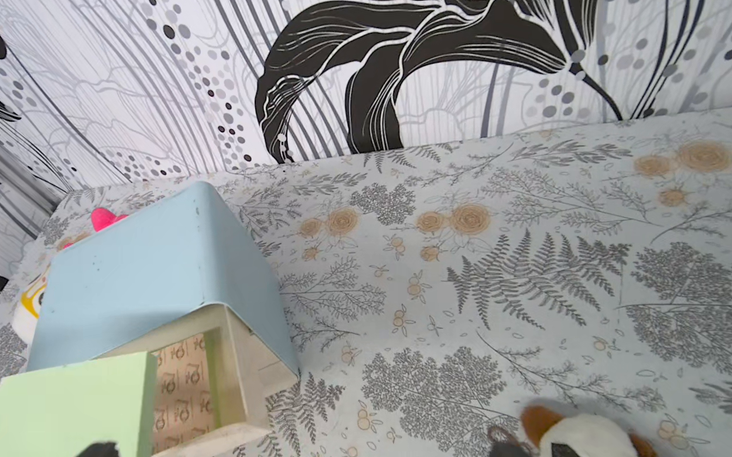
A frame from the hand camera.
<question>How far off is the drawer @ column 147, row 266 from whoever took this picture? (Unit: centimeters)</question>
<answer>Approximately 29.0cm.</answer>
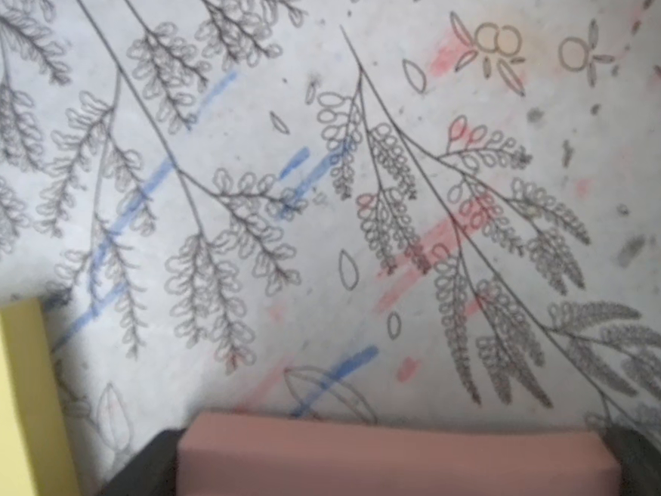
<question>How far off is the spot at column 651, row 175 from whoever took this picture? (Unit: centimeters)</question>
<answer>Approximately 8.9cm.</answer>
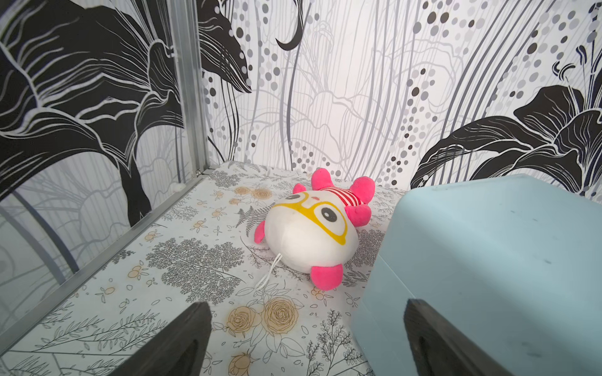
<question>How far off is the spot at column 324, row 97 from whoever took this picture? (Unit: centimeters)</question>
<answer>Approximately 45.8cm.</answer>
